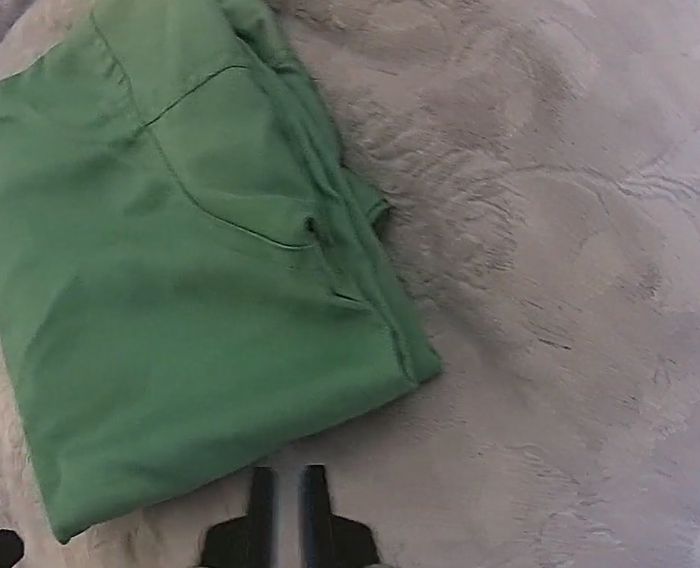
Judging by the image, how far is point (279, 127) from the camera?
198mm

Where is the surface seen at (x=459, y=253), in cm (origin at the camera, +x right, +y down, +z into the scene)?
(4.1, -1.2, 18.2)

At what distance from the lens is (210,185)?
205mm

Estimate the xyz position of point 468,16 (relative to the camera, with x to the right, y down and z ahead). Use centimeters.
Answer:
(5.3, -11.7, 18.6)

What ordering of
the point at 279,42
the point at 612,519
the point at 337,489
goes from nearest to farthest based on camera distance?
the point at 612,519, the point at 337,489, the point at 279,42

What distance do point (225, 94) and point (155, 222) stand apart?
0.069 m

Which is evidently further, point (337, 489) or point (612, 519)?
point (337, 489)

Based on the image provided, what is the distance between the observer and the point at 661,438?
138 mm

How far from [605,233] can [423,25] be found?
118 millimetres

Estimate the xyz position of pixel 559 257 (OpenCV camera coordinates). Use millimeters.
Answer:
(74, -11, 163)

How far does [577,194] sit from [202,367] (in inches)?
6.43

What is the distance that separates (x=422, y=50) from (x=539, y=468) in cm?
17.4

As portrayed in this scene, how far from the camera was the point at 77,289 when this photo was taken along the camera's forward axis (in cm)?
23.4

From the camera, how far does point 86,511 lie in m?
0.212

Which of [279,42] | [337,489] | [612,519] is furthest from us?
[279,42]

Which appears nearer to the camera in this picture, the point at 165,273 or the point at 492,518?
the point at 492,518

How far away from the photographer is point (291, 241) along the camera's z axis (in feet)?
0.612

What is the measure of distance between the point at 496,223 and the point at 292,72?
12.3 cm

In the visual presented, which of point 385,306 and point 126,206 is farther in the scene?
point 126,206

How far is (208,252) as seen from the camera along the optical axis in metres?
0.203

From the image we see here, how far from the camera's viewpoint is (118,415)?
0.696 ft

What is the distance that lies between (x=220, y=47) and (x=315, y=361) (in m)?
0.144

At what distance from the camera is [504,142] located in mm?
177
